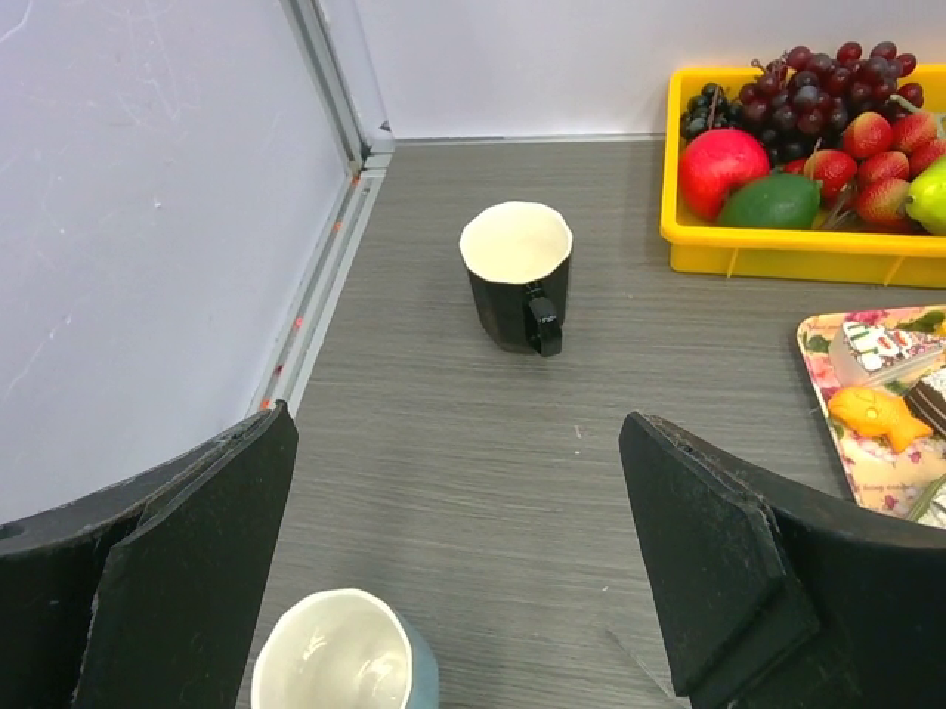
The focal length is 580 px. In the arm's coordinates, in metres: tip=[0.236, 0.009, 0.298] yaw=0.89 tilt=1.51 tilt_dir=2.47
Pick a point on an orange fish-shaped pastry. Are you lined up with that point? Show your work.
Orange fish-shaped pastry: at (872, 412)
Spot straight below the gripper: (530, 639)
Error right in the image ~ 0.253 m
Error up in the image ~ 0.134 m
Image right, in the arm's axes = (cos(yaw), sin(yaw)) = (cos(0.89), sin(0.89)) = (0.629, 0.777)
Image up, in the arm's axes = (-sin(yaw), cos(yaw)) = (-0.777, 0.629)
Move = error right * image right + error up * image up = 0.253 * (0.629, 0.777) + 0.134 * (-0.777, 0.629) = (0.055, 0.281) m
Goal = tip + move = (0.236, 0.009) + (0.055, 0.281) = (0.291, 0.290) m
Length of the move = sqrt(0.055**2 + 0.281**2) = 0.286 m
Lined up (within 0.02 m)? 0.286 >= 0.02, so no
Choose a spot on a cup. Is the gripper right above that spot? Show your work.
Cup: at (518, 242)
Spot straight below the gripper: (530, 639)
Error right in the image ~ 0.014 m (as if seen from straight overhead; perspective puts the point's pixel left of the landing spot)
Error up in the image ~ 0.271 m
Image right, in the arm's axes = (cos(yaw), sin(yaw)) = (cos(0.89), sin(0.89)) = (0.629, 0.777)
Image up, in the arm's axes = (-sin(yaw), cos(yaw)) = (-0.777, 0.629)
Move = error right * image right + error up * image up = 0.014 * (0.629, 0.777) + 0.271 * (-0.777, 0.629) = (-0.202, 0.181) m
Goal = tip + move = (0.236, 0.009) + (-0.202, 0.181) = (0.034, 0.190) m
Length of the move = sqrt((-0.202)**2 + 0.181**2) = 0.271 m
Lined up (within 0.02 m)? 0.271 >= 0.02, so no
